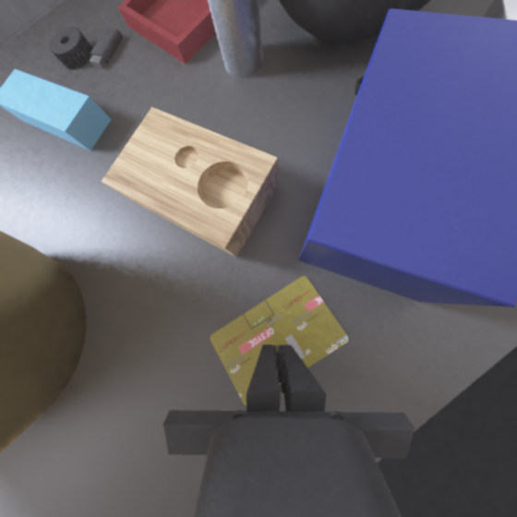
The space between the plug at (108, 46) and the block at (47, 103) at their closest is 5.0cm.
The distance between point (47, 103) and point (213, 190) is 19.2cm.
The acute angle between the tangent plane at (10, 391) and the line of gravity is 14 deg.
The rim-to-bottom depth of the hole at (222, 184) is 1.0cm.
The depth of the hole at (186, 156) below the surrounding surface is 0.4cm.
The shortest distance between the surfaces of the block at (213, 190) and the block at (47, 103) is 7.4cm.
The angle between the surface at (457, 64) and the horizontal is 0 deg.
